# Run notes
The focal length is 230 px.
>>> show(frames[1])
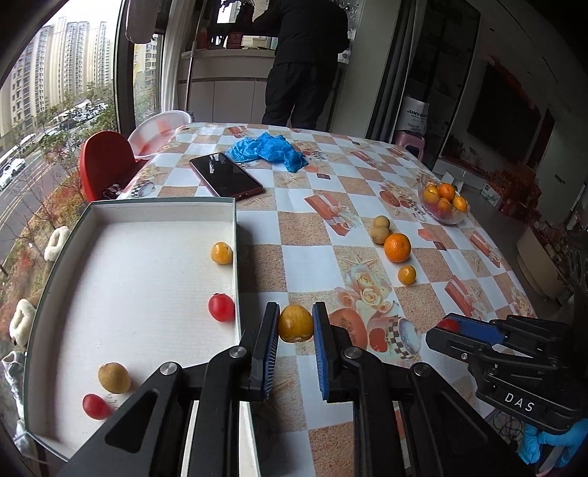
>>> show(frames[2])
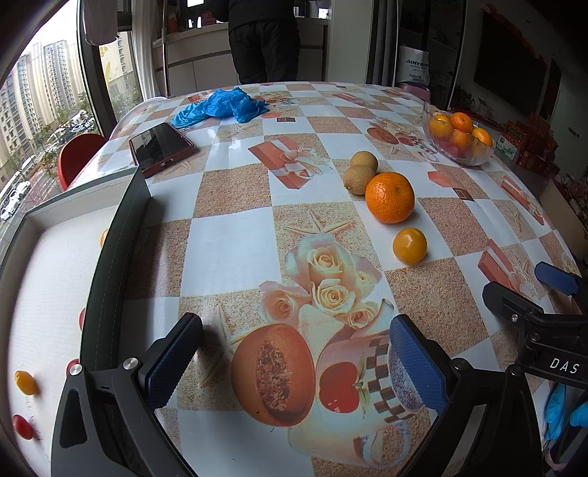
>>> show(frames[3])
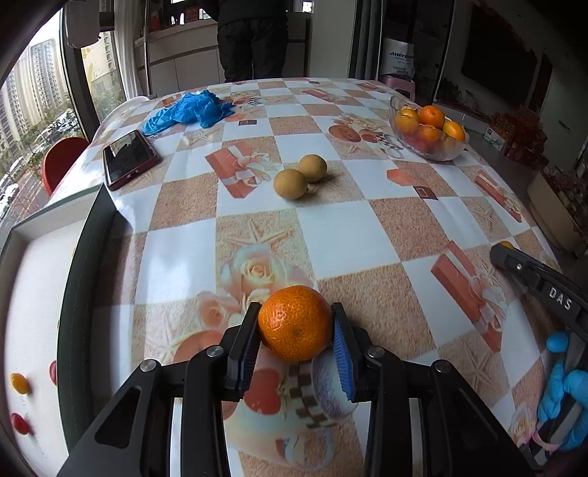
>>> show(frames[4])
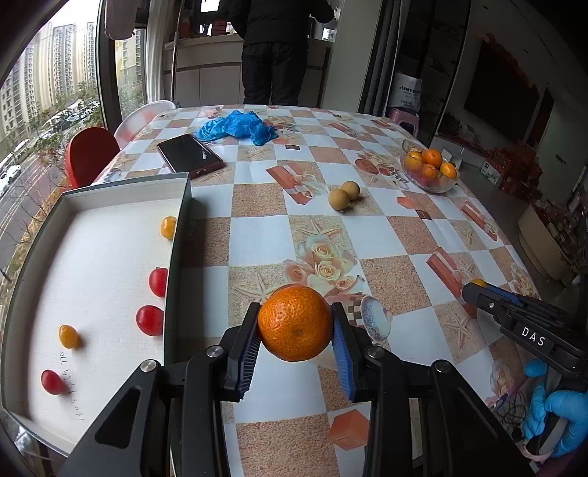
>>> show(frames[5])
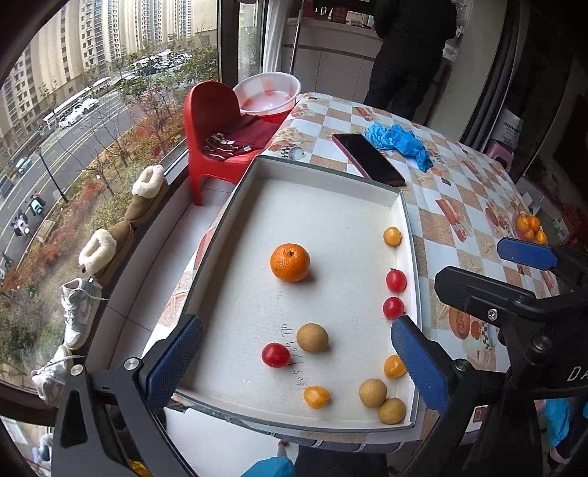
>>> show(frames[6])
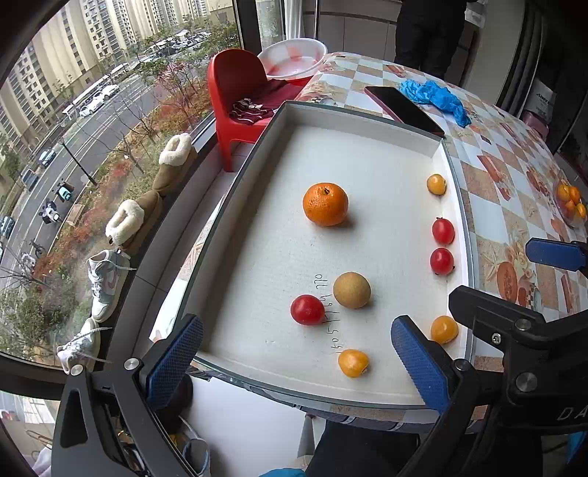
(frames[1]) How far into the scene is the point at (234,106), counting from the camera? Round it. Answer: The z-distance from the camera to the point at (234,106) is 53 inches.
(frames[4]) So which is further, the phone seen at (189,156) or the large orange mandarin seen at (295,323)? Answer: Of the phone seen at (189,156) and the large orange mandarin seen at (295,323), the one with the larger depth is the phone.
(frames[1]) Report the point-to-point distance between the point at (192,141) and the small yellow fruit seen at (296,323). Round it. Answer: Measured point to point, the point at (192,141) and the small yellow fruit seen at (296,323) are 20 inches apart.
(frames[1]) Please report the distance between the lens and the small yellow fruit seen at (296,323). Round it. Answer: The estimated depth of the small yellow fruit seen at (296,323) from the camera is 4 inches.
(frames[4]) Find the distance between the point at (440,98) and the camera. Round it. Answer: The camera's distance to the point at (440,98) comes out to 61 inches.
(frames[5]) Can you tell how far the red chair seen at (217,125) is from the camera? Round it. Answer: From the look of it, the red chair seen at (217,125) is 32 inches from the camera.
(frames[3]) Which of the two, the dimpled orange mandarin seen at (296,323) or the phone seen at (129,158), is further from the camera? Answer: Checking the dimpled orange mandarin seen at (296,323) against the phone seen at (129,158), the farther from the camera turns out to be the phone.
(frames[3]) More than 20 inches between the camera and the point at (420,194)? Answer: no
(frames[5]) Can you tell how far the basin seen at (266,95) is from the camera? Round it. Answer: From the look of it, the basin seen at (266,95) is 44 inches from the camera.
